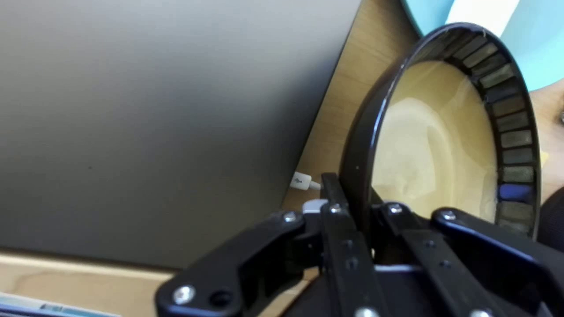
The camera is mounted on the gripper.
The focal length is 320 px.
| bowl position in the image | <434, 140> |
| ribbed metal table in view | No. |
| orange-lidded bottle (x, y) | No orange-lidded bottle in this image. |
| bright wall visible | No. |
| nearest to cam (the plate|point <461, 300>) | point <461, 300> |
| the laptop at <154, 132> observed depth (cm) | 17.3 |
